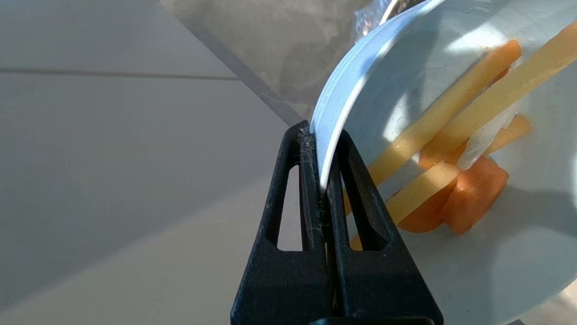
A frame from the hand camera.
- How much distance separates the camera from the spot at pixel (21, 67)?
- I'd say 35.4 cm.
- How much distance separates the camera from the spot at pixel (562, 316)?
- I'd say 51.1 cm.
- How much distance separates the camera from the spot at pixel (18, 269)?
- I'd say 22.4 cm.
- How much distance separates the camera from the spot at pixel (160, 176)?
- I'd say 35.2 cm.
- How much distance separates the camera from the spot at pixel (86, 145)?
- I'd say 32.8 cm.
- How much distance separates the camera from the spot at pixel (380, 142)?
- I'd say 17.3 cm.
